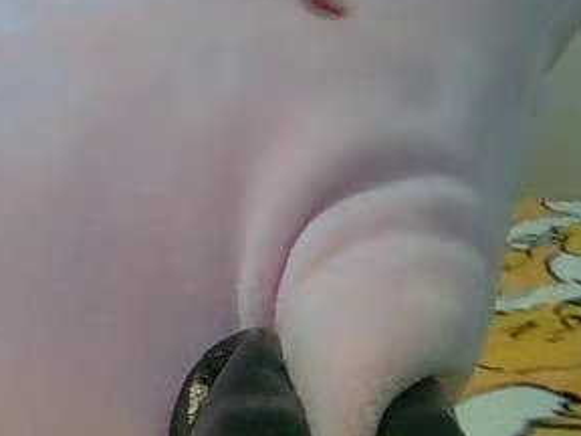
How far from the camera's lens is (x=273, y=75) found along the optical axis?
0.431 ft

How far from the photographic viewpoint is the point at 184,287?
0.117 m

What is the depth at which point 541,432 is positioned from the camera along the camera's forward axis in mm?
508

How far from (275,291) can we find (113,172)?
0.036 metres

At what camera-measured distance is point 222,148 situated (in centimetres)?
12.4

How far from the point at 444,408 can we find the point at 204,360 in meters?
0.036

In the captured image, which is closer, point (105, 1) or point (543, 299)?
point (105, 1)

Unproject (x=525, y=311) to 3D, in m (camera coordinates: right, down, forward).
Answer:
(0.212, 0.086, 0.748)

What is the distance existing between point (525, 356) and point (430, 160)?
56.3 cm

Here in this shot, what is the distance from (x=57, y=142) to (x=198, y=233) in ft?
0.092

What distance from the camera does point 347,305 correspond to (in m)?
0.085

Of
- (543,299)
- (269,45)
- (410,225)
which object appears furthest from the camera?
(543,299)

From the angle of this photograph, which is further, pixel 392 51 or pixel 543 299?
pixel 543 299

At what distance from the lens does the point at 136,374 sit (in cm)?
11.2

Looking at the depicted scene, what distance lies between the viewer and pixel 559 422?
0.518m

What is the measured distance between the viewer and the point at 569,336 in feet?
2.223

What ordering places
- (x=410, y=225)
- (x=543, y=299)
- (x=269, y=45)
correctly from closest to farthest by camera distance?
(x=410, y=225)
(x=269, y=45)
(x=543, y=299)

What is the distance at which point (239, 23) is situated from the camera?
5.52 inches

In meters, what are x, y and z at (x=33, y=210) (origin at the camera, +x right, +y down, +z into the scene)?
(-0.038, -0.001, 0.120)

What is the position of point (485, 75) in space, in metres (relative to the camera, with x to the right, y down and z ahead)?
(0.034, -0.024, 0.149)

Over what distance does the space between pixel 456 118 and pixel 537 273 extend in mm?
761
